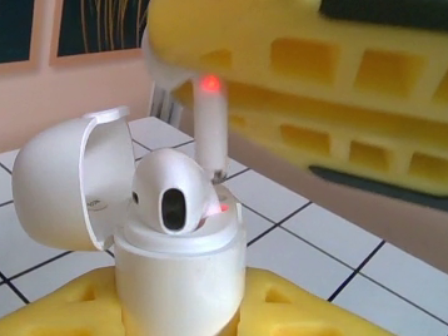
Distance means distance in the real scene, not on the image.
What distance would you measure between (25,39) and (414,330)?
523 millimetres

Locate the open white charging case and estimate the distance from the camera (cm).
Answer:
(174, 300), 7.5 cm

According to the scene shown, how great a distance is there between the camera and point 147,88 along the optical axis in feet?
2.64

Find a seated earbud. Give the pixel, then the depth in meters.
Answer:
(172, 198), 0.075 meters

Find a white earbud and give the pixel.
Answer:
(209,124)

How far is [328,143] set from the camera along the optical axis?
0.10 meters

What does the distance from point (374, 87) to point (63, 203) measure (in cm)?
5.1

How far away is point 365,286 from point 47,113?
44.4 cm

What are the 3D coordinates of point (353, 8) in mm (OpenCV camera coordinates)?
(16, -20, 62)

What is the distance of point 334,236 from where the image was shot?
24.40 inches

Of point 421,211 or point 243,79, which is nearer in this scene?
point 243,79

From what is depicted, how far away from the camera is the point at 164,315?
0.248 ft

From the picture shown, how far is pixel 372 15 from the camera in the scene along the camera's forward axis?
6.2cm

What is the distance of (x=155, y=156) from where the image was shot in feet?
0.25

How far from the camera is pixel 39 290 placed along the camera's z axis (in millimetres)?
419

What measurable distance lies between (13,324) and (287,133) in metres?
0.06

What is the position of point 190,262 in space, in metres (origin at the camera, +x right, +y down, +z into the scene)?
(-0.005, 0.014, 0.073)

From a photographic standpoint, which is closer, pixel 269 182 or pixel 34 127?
pixel 34 127

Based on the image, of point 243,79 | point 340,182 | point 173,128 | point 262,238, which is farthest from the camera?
point 173,128

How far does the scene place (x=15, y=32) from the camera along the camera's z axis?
0.55 m
